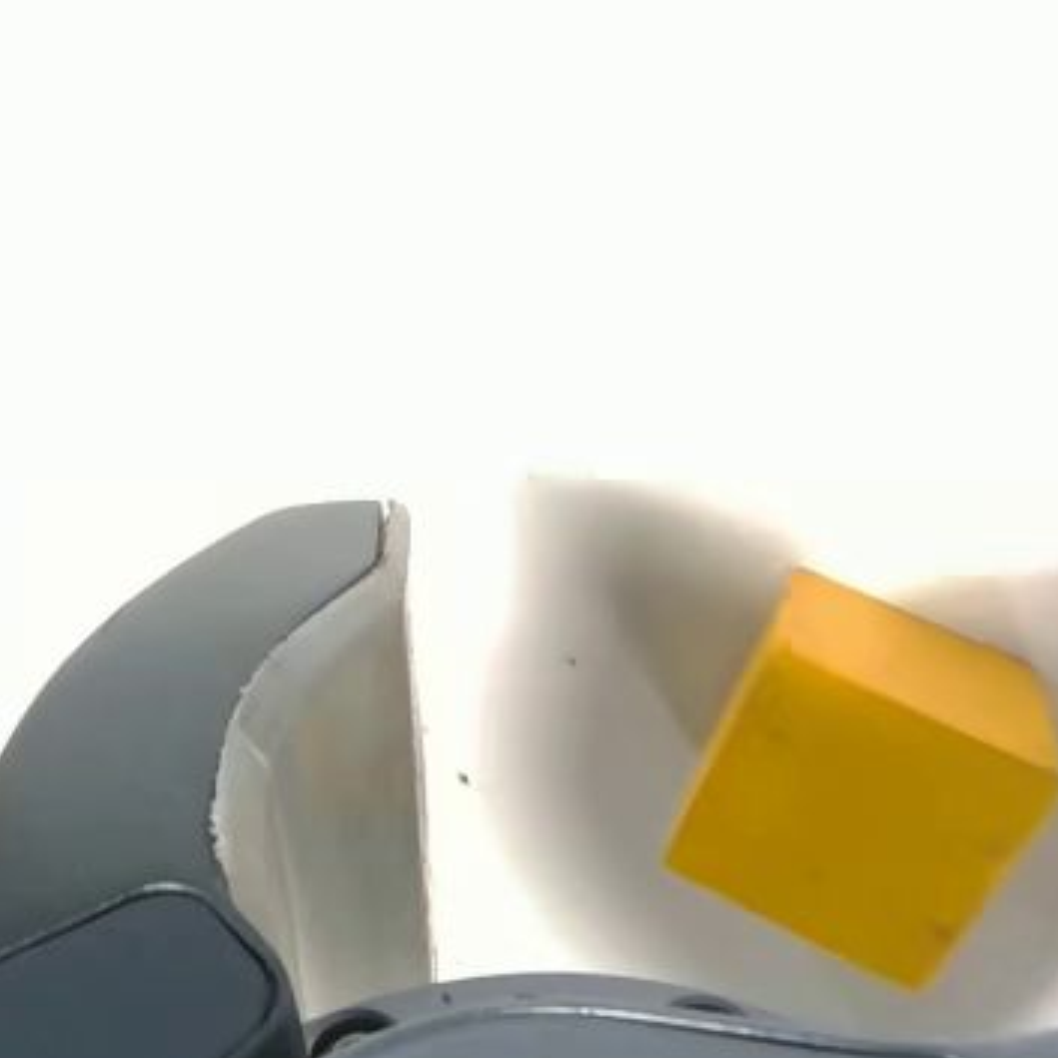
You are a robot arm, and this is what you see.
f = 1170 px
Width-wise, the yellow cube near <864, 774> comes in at 42 millimeters.
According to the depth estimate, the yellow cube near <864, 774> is 153 millimeters from the camera.
